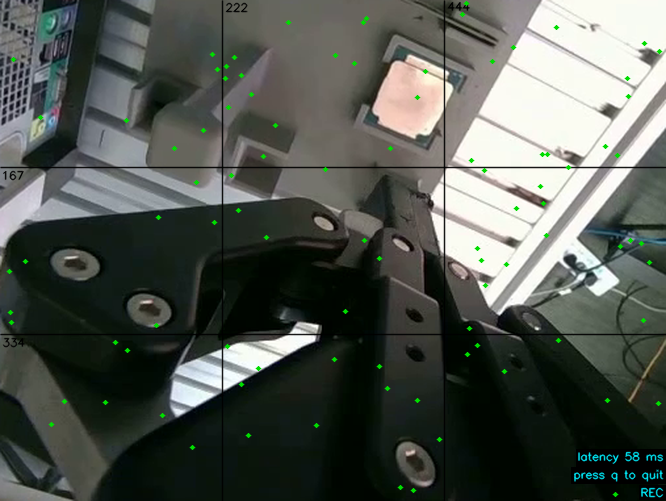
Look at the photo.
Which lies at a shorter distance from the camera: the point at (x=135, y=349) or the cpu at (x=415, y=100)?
The point at (x=135, y=349).
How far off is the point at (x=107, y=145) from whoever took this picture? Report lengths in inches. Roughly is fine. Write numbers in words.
Fifteen inches.
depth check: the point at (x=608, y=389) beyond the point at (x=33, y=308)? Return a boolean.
True
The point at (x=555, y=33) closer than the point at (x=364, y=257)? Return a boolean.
False
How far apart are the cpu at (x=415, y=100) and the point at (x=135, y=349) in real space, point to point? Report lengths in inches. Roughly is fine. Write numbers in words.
Eleven inches.
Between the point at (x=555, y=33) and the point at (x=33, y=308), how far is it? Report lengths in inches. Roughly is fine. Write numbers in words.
Thirteen inches.
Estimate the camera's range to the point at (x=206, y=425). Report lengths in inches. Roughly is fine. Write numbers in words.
Three inches.
